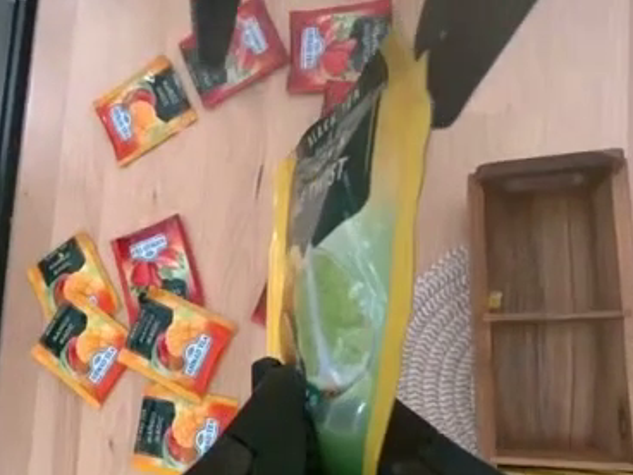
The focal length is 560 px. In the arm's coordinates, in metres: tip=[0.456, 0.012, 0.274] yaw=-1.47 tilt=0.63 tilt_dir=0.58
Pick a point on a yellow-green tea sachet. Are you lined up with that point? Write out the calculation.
Yellow-green tea sachet: at (346, 252)
Spot straight below the gripper: (398, 404)
Error right in the image ≈ 0.013 m (as if seen from straight overhead; perspective puts the point's pixel left of the landing spot)
Error up in the image ≈ 0.021 m
Image right, in the arm's axes = (cos(yaw), sin(yaw)) = (cos(-1.47), sin(-1.47)) = (0.101, -0.995)
Image up, in the arm's axes = (-sin(yaw), cos(yaw)) = (0.995, 0.101)
Move = error right × image right + error up × image up = 0.013 × (0.101, -0.995) + 0.021 × (0.995, 0.101) = (0.022, -0.011) m
New position = tip + move = (0.456, 0.012) + (0.022, -0.011) = (0.478, 0.001) m
Distance to move = √(0.022² + (-0.011)²) = 0.025 m
Lined up (within 0.02 m)? 0.025 ≥ 0.02, so no
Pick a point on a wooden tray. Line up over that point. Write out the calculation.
Wooden tray: at (554, 303)
Spot straight below the gripper: (398, 404)
Error right in the image ≈ 0.094 m
Error up in the image ≈ 0.059 m
Image right, in the arm's axes = (cos(yaw), sin(yaw)) = (cos(-1.47), sin(-1.47)) = (0.101, -0.995)
Image up, in the arm's axes = (-sin(yaw), cos(yaw)) = (0.995, 0.101)
Move = error right × image right + error up × image up = 0.094 × (0.101, -0.995) + 0.059 × (0.995, 0.101) = (0.068, -0.088) m
New position = tip + move = (0.456, 0.012) + (0.068, -0.088) = (0.524, -0.076) m
Distance to move = √(0.068² + (-0.088)²) = 0.111 m
Lined up before moving (within 0.02 m)? 0.111 ≥ 0.02, so no
